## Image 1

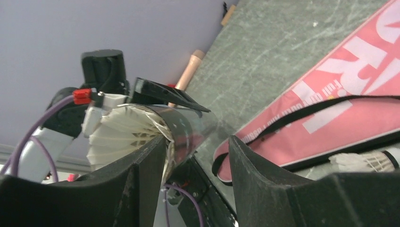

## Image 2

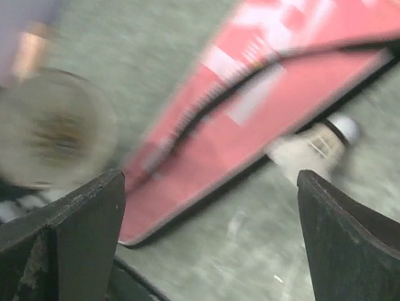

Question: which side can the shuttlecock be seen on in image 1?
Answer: right

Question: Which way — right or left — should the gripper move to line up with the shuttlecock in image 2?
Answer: right

